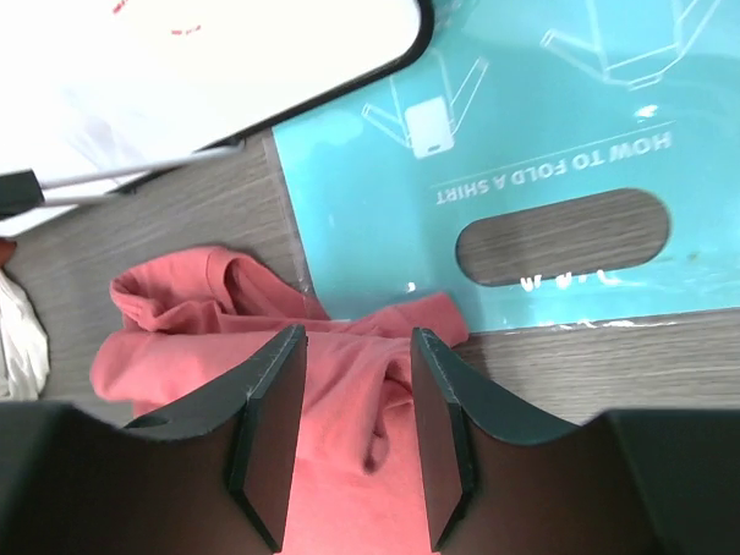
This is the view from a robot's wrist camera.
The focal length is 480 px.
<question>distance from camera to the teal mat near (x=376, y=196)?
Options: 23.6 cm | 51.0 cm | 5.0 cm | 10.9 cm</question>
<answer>23.6 cm</answer>
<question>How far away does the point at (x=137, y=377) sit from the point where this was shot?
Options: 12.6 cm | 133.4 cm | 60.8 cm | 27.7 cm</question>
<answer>27.7 cm</answer>
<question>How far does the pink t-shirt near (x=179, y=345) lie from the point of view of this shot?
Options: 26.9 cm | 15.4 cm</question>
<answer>26.9 cm</answer>
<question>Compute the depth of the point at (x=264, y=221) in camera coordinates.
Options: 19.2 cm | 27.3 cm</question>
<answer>27.3 cm</answer>
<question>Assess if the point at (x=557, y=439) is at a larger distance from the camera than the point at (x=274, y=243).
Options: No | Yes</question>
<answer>No</answer>
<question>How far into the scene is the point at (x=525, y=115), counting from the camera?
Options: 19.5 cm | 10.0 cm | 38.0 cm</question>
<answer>19.5 cm</answer>
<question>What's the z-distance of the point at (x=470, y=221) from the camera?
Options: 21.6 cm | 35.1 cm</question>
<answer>21.6 cm</answer>
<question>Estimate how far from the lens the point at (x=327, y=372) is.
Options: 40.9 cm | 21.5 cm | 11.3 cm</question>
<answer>21.5 cm</answer>
